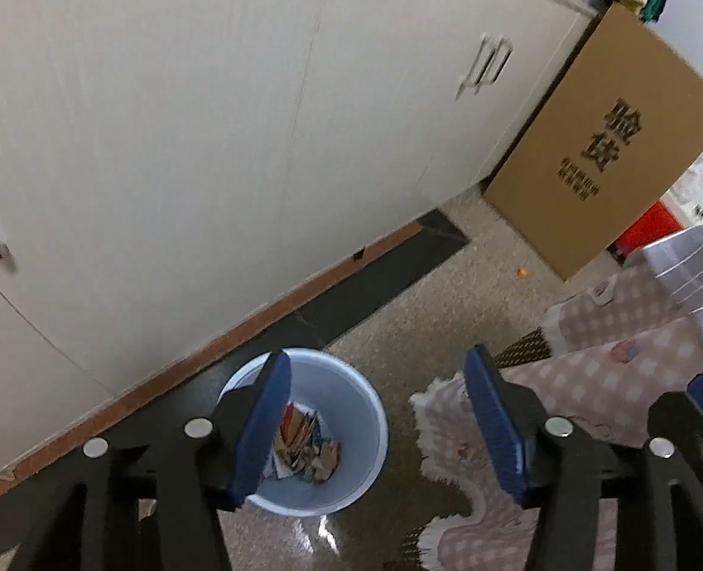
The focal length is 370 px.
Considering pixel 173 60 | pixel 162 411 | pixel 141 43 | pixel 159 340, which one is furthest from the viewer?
pixel 162 411

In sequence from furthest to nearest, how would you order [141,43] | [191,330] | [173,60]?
1. [191,330]
2. [173,60]
3. [141,43]

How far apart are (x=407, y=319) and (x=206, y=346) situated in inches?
19.35

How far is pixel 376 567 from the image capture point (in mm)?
611

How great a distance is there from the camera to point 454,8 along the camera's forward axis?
370 millimetres

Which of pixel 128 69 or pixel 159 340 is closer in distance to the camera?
pixel 128 69

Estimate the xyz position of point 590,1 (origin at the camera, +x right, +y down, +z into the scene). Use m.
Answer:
(0.725, -0.866, 0.699)

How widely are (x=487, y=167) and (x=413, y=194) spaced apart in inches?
16.43

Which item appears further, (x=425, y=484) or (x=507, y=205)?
(x=507, y=205)

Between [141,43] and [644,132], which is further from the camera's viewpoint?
[644,132]

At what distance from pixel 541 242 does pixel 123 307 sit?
1.208 metres

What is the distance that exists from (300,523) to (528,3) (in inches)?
42.02

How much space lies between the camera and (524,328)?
1.007 metres

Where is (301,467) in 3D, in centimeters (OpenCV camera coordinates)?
(-10.0, 35.3, 65.1)

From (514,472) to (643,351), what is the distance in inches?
9.58

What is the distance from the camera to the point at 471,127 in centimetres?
75.1

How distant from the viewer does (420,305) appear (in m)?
0.961

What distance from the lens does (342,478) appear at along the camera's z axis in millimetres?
570

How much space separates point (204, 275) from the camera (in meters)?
0.522

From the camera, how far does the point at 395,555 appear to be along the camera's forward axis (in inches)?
24.90

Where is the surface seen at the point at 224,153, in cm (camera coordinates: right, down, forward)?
(-13.5, -13.6, 35.4)

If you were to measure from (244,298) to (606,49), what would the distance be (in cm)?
109.4

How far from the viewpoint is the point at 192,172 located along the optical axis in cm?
34.4
